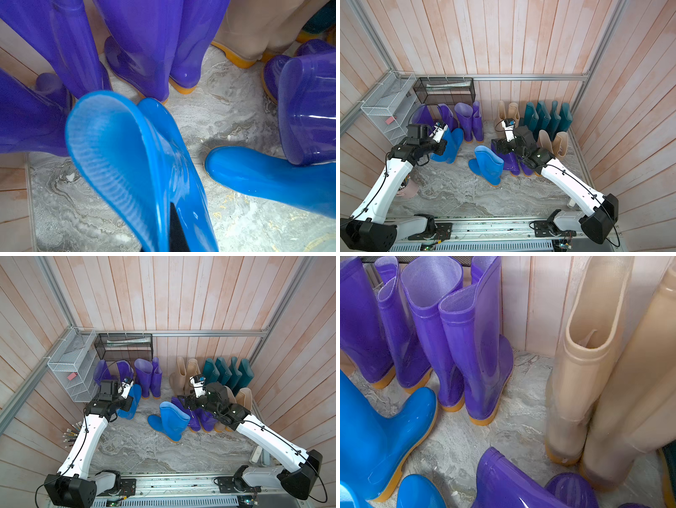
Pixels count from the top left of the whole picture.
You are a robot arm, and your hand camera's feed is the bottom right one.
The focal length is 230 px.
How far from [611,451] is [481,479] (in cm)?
17.1

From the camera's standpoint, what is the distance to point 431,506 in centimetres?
32.9

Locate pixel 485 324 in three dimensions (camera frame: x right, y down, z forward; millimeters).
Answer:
(-36, -76, 330)

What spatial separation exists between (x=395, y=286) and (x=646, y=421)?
1.260ft

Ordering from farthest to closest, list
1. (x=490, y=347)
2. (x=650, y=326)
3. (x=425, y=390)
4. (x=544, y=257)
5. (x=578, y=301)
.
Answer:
(x=544, y=257)
(x=425, y=390)
(x=490, y=347)
(x=650, y=326)
(x=578, y=301)

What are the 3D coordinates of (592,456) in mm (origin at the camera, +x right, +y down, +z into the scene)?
(117, 102, 362)

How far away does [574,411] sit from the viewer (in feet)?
0.931

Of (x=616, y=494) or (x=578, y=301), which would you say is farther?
(x=616, y=494)

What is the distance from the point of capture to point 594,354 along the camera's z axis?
0.706 feet

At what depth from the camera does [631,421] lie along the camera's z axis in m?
0.278

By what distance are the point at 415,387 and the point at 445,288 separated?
0.907ft

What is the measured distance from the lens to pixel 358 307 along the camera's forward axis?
430 millimetres

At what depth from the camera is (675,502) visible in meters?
0.365

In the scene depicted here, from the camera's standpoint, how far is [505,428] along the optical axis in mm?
478

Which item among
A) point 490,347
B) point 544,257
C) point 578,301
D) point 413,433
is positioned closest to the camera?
point 578,301

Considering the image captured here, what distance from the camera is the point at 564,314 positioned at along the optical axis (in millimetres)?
561

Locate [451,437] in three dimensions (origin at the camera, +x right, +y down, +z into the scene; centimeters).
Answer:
(-12.3, 11.2, 46.8)

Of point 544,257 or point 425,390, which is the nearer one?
point 425,390

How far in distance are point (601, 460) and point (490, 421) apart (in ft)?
0.693

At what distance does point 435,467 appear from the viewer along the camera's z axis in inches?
16.70

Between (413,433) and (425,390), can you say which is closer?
(413,433)

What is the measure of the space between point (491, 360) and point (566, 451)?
0.180 meters

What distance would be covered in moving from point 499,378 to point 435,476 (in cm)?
23.0
